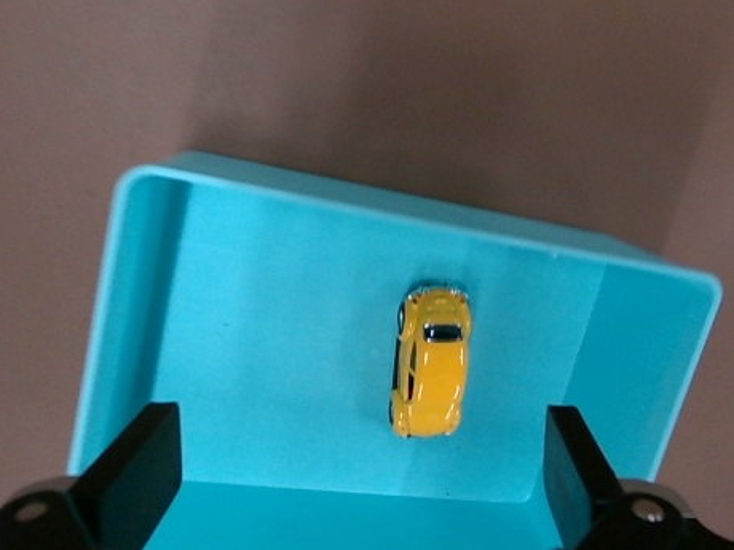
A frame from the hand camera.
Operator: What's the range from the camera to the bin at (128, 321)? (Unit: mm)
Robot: 330 millimeters
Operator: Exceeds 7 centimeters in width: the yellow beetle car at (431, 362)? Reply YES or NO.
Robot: NO
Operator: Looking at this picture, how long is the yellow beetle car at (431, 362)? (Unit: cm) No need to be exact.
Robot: 10 centimeters
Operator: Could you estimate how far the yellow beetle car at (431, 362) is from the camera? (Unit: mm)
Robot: 390 millimeters
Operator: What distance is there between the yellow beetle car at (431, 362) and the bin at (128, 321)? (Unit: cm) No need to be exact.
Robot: 18 centimeters
